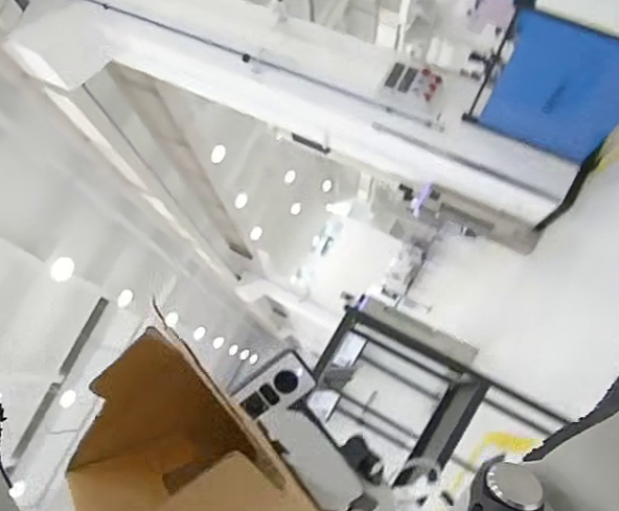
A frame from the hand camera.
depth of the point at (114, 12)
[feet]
11.8 feet.
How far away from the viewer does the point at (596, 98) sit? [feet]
12.3 feet.
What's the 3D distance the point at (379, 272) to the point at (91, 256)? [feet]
11.4 feet.
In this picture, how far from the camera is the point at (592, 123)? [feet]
13.0 feet.
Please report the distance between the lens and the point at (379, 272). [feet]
21.4 feet.
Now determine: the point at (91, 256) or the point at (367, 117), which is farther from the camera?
The point at (91, 256).
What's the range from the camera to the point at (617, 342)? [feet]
7.9 feet.
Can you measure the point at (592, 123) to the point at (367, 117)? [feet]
5.2 feet.
